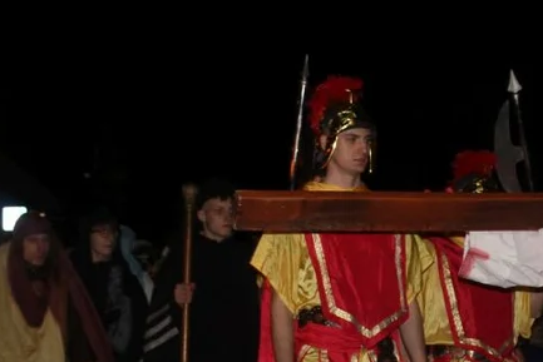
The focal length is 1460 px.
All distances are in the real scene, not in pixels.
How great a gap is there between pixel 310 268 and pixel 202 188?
2.97 metres

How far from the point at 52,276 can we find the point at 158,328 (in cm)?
119

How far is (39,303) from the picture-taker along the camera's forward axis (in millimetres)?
7980

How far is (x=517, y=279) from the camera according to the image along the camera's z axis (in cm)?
543

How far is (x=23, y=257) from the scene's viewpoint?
314 inches

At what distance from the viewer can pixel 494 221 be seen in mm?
5392

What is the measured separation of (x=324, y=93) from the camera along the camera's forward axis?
587cm

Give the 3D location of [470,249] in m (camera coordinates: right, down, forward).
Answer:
(0.75, 0.26, 5.46)

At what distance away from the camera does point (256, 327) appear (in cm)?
844

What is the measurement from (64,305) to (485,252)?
130 inches

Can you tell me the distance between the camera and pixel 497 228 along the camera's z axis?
5.40m

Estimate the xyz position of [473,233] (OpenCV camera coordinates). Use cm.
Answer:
(75, 20, 541)

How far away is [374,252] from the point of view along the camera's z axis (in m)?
5.72

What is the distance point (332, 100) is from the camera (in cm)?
582

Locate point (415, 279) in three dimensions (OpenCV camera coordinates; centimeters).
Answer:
(60, 41, 608)
